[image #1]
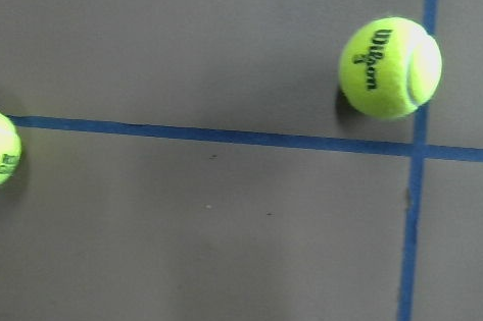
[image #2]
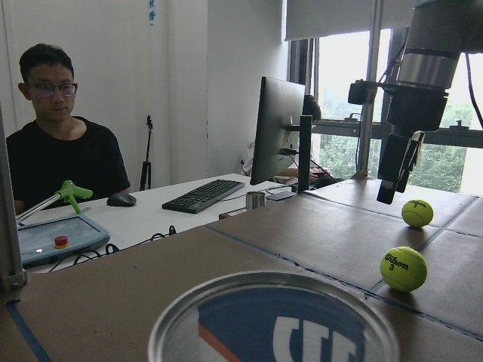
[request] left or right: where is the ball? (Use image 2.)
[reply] right
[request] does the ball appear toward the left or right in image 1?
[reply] right
